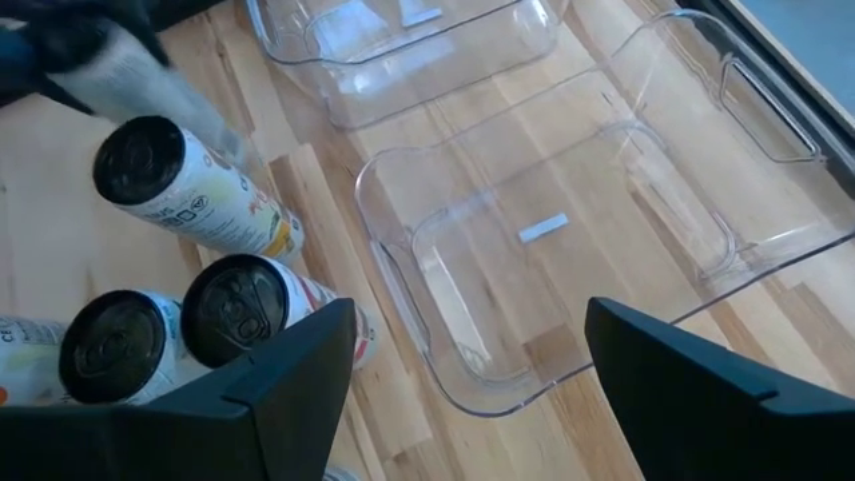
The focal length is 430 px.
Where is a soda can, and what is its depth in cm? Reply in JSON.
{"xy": [126, 362], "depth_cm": 20.1}
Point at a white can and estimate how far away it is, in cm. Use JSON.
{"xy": [31, 338], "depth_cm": 23.7}
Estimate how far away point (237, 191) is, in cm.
27.7
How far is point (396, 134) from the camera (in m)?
0.397
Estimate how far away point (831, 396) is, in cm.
6.0
